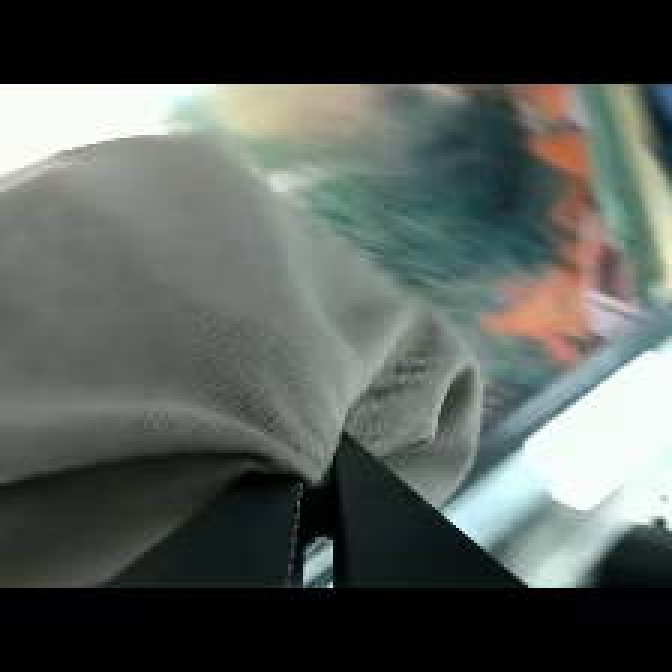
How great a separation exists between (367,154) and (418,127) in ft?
0.134

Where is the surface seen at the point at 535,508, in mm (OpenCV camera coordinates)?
(153, 111, 496)

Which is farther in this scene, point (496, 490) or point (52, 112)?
point (496, 490)

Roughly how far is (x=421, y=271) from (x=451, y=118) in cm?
9.3

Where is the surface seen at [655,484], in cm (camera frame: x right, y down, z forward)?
(27.3, 10.9, 57.4)

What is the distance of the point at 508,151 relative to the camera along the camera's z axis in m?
0.453

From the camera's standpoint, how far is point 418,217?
41.8cm

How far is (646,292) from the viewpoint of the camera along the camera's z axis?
0.545m

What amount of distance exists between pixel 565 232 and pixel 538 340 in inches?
3.00

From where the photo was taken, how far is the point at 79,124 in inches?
12.20

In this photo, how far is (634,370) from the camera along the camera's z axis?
54.5 cm

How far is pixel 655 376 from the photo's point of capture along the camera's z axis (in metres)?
0.561

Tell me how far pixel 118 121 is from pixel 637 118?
1.266 feet

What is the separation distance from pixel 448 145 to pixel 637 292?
213 millimetres

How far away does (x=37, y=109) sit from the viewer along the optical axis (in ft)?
0.985

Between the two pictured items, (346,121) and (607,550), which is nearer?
(346,121)

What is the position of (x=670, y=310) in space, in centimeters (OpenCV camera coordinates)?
(27.9, -2.9, 56.2)

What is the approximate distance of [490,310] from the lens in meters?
0.456

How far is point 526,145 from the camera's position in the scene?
46.2 cm

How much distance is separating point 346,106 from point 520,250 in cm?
15.7
